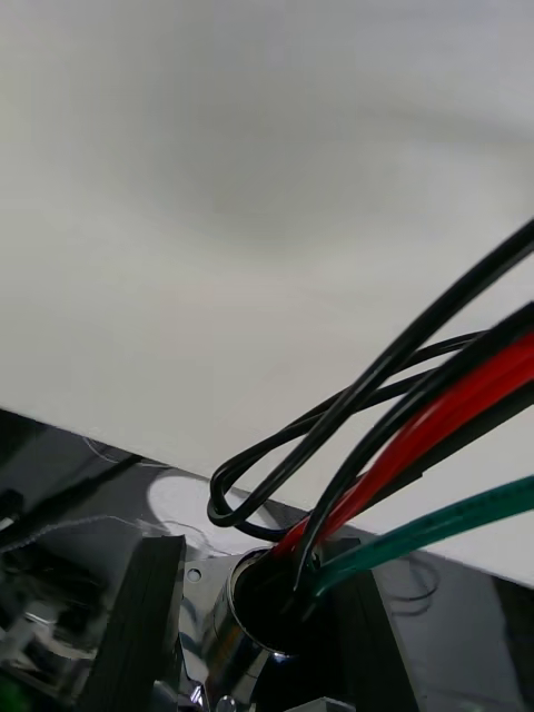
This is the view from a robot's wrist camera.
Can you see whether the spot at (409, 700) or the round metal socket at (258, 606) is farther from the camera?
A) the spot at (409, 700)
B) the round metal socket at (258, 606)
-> B)
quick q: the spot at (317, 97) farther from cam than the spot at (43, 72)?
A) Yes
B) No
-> B)
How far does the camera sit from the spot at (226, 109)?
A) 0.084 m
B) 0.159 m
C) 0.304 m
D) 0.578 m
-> B)
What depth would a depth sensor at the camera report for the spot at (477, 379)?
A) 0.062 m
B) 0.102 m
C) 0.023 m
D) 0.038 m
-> A)
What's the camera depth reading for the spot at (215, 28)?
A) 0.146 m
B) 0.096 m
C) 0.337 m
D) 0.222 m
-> A)
